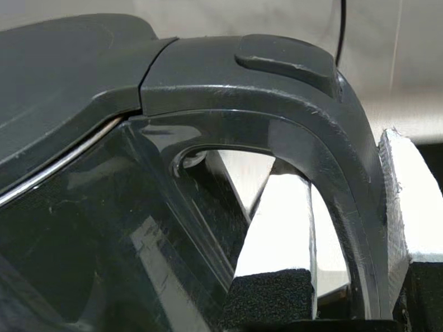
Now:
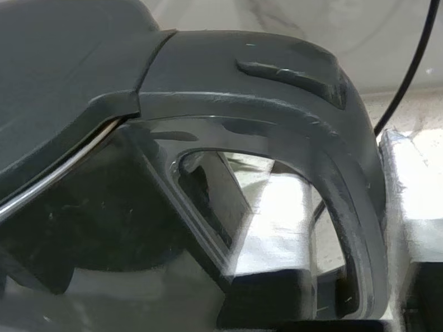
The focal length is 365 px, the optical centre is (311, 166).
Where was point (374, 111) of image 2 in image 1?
hidden
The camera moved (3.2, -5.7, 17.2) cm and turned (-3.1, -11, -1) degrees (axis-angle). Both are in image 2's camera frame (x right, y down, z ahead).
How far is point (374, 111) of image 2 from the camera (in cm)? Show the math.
Same point in image 1: hidden, so can't triangulate
Depth ≈ 39.6 cm
